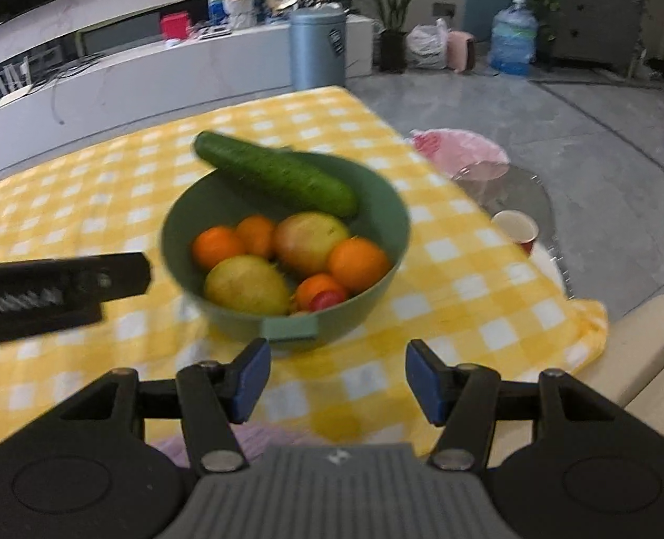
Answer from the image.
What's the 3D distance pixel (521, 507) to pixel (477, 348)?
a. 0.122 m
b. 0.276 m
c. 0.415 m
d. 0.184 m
b.

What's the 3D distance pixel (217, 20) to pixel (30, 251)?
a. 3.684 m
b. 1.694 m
b.

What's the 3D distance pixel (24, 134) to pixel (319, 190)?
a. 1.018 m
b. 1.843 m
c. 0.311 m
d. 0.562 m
b.

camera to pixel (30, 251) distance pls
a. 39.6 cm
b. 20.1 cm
a.

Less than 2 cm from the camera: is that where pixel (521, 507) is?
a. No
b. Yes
a.

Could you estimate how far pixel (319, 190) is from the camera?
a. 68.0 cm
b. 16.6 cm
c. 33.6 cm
c.

